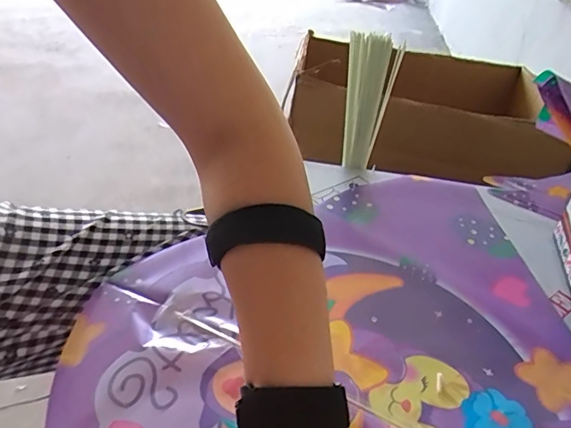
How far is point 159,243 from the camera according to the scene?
525 mm

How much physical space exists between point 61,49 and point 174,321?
2.22m

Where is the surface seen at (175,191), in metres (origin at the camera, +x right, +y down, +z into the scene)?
(-0.322, -0.066, 1.408)

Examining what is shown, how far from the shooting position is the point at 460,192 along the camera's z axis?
0.65 metres

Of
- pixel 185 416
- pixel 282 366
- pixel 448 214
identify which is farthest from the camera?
pixel 448 214

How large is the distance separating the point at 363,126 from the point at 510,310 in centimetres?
28.9

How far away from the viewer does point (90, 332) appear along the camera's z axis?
0.42 metres

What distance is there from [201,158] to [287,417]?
15.9 cm

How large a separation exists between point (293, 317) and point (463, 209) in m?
0.42

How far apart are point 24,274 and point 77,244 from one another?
56 mm

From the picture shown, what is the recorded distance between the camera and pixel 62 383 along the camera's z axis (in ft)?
1.25

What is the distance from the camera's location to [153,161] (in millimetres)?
1497

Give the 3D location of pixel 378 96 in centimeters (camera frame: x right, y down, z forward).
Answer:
(11.6, -14.6, 59.7)

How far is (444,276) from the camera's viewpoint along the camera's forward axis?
1.666ft

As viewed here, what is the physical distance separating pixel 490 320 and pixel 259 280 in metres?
0.30

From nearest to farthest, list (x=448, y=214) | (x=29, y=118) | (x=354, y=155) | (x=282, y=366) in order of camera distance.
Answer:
(x=282, y=366)
(x=448, y=214)
(x=354, y=155)
(x=29, y=118)

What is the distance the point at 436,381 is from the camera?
0.40m

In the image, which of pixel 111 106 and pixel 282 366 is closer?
pixel 282 366

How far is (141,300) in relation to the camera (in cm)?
45.0

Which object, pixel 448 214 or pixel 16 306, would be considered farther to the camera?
pixel 448 214

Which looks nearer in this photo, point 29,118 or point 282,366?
point 282,366

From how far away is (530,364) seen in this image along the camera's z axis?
1.406 ft

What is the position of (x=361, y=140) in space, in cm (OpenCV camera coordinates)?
(10.2, -9.9, 64.6)
